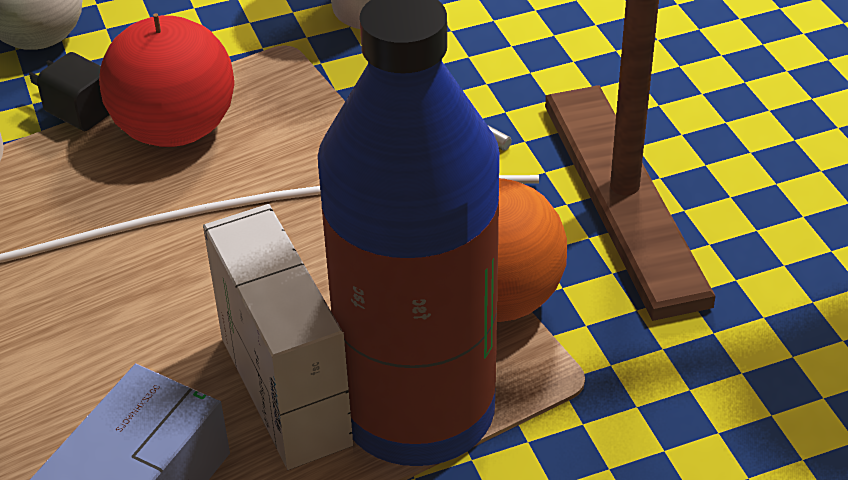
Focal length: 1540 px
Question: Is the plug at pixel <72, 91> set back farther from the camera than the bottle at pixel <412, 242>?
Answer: yes

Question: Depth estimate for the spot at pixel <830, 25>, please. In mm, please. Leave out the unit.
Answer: 863

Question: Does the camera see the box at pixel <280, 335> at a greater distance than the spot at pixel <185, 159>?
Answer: no

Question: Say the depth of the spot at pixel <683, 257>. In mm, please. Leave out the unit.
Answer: 717

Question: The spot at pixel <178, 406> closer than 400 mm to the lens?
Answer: no

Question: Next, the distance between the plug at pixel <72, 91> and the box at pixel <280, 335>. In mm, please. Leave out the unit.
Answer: 252

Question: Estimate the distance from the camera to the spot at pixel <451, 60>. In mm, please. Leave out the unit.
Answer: 848

